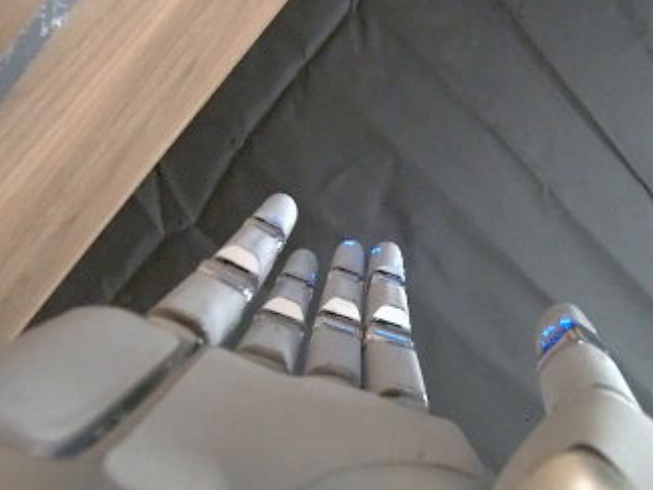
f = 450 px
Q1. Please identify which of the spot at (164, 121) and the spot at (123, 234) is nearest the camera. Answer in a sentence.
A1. Comparing the spot at (164, 121) with the spot at (123, 234), the nearer to the camera is the spot at (164, 121).

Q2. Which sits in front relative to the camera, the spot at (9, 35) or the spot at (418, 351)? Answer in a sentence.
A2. In the depth comparison of the spot at (9, 35) and the spot at (418, 351), the closer one is the spot at (9, 35).

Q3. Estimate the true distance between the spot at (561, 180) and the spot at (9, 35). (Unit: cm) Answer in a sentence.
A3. Taking depth into account, the spot at (561, 180) and the spot at (9, 35) are 49.0 cm apart.

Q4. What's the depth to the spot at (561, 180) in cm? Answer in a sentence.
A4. From where the picture was taken, the spot at (561, 180) is about 49.5 cm away.

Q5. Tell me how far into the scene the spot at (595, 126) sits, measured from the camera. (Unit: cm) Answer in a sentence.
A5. Seen from the camera, the spot at (595, 126) lies at a depth of 48.7 cm.

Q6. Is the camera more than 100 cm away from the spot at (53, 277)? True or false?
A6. false

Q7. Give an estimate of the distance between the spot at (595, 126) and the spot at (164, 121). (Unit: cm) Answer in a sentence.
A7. The straight-line distance between the spot at (595, 126) and the spot at (164, 121) is 45.8 cm.

